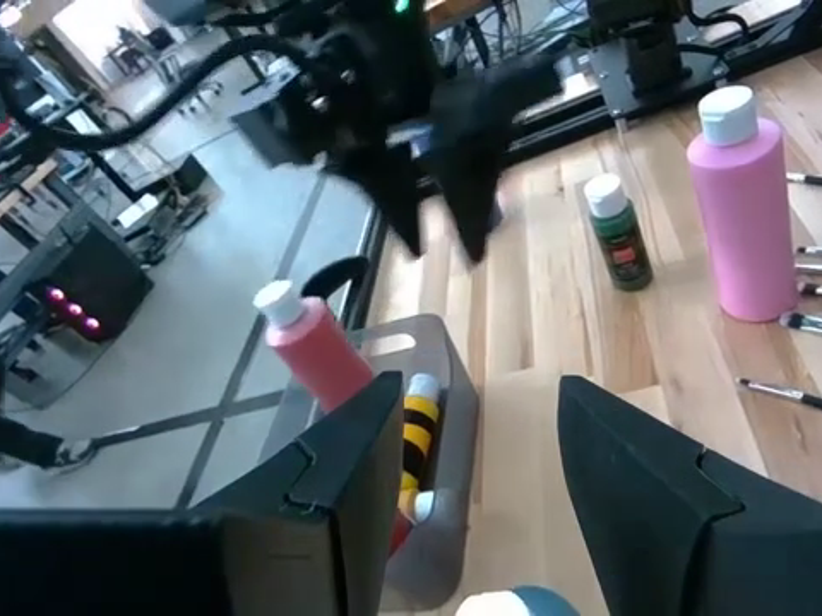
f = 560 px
**How far am I from the white cap near (x=728, y=105), measured at the fingertips (cm)? Round it.**
28 centimeters

